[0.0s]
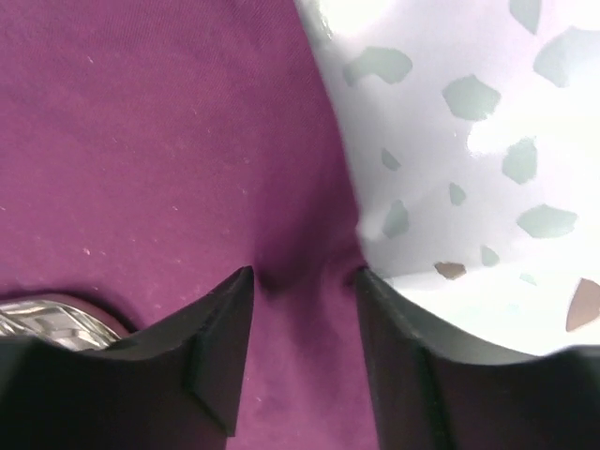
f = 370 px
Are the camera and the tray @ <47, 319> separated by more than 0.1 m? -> yes
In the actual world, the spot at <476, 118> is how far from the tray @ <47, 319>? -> 0.249 m
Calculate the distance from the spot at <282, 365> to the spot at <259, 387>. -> 0.029 m
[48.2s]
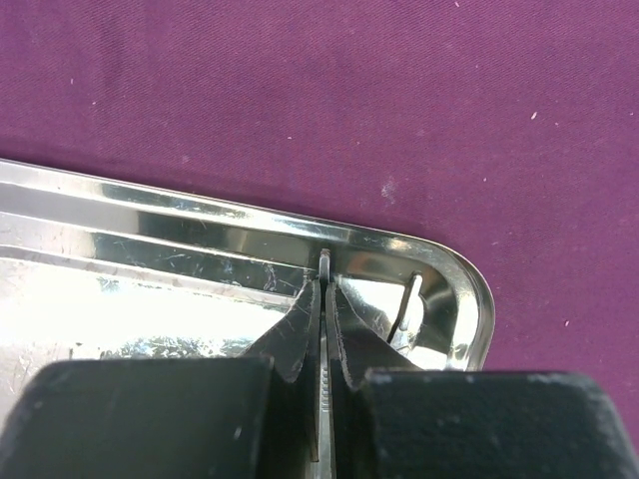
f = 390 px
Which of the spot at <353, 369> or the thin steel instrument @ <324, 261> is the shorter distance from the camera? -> the spot at <353, 369>
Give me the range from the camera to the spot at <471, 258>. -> 0.146 m
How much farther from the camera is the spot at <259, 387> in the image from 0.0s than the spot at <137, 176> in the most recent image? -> 0.076 m
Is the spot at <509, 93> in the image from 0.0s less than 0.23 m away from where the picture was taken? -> yes
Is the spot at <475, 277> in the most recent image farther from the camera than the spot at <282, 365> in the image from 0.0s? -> no
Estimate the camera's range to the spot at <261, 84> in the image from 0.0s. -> 0.115 m
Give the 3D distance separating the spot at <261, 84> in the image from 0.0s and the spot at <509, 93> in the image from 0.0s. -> 0.072 m
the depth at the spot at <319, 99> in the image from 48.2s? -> 0.130 m
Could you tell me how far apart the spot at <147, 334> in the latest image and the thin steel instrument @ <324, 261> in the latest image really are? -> 0.075 m
